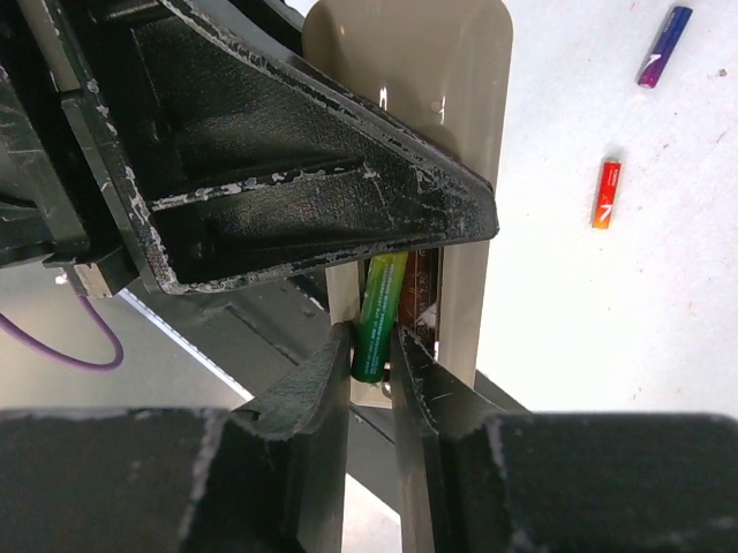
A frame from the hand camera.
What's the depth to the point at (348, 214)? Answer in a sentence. Along the camera's viewing axis, the point at (348, 214) is 11.1 centimetres out.
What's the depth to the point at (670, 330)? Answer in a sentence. Along the camera's viewing axis, the point at (670, 330) is 31.2 centimetres out.
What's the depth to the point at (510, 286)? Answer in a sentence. Along the camera's viewing axis, the point at (510, 286) is 33.3 centimetres out.
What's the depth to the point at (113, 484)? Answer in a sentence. Along the camera's viewing axis, the point at (113, 484) is 3.1 centimetres out.
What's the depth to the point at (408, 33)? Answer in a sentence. Along the camera's viewing axis, the point at (408, 33) is 9.8 centimetres out.
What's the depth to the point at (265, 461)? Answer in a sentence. Along the camera's viewing axis, the point at (265, 461) is 4.5 centimetres out.
